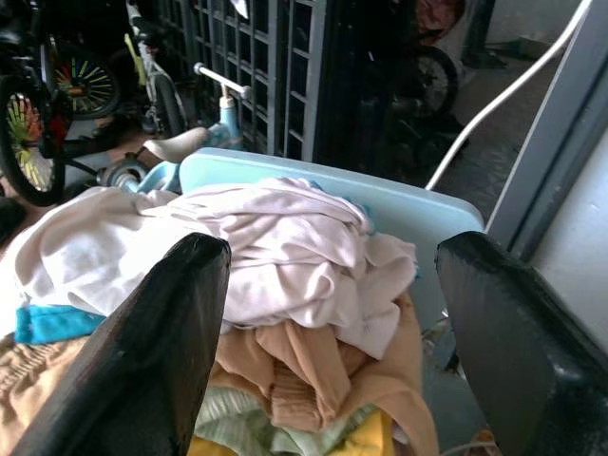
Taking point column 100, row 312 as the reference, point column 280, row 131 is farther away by 1111 millimeters.
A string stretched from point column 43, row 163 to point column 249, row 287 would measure 1430 millimeters.
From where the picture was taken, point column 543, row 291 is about 69 millimeters away.
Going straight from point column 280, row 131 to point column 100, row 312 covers 1172 millimeters.
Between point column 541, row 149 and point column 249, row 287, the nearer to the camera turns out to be point column 249, row 287.
